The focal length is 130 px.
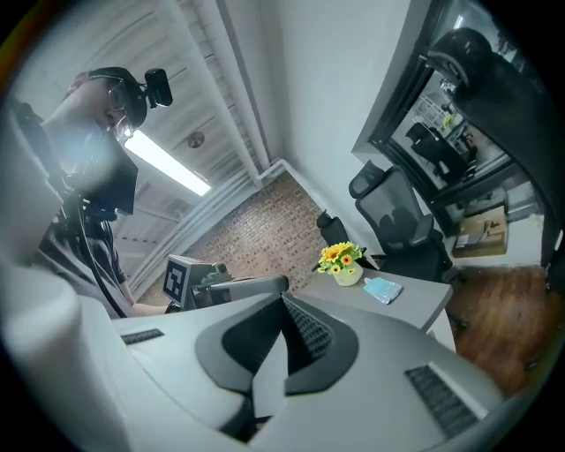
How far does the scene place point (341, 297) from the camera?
43.6 centimetres

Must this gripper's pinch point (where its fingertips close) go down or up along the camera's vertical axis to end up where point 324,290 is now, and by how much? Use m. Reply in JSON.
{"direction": "down", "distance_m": 0.281}

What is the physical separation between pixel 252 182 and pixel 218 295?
2.67 meters

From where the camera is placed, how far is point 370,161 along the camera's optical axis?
29.29 inches

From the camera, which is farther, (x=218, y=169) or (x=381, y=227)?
(x=218, y=169)

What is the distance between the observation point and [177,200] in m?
2.05

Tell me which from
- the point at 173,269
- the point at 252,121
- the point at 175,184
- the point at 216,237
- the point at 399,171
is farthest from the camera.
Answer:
the point at 216,237

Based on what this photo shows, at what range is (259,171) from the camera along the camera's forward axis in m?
2.23

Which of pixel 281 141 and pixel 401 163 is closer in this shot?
pixel 401 163

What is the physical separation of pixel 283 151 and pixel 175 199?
7.373 feet

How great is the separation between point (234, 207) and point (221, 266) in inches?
97.88

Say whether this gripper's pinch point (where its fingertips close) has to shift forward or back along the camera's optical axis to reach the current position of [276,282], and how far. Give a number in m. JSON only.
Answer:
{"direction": "forward", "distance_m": 0.055}

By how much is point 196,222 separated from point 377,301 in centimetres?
274.0

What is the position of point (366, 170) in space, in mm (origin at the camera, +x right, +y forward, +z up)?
(584, 796, 371)

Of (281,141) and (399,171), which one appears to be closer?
(399,171)

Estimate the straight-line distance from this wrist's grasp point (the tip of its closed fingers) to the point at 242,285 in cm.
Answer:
7.9

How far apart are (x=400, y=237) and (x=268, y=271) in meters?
1.96

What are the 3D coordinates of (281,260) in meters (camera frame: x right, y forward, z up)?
(-0.031, 2.237, -0.637)

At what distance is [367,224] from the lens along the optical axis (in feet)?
5.28

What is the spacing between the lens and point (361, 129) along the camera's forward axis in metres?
0.81

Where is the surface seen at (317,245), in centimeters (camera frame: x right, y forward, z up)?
(59.5, 222.8, -37.7)

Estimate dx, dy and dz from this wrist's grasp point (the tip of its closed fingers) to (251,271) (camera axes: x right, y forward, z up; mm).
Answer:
(-558, 2138, -792)

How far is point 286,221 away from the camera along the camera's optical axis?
2.38 metres

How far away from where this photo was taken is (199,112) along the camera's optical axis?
119.3 centimetres

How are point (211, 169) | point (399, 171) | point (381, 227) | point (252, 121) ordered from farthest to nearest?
point (211, 169) → point (252, 121) → point (381, 227) → point (399, 171)

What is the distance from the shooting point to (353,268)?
439 mm

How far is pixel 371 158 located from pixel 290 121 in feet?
3.85
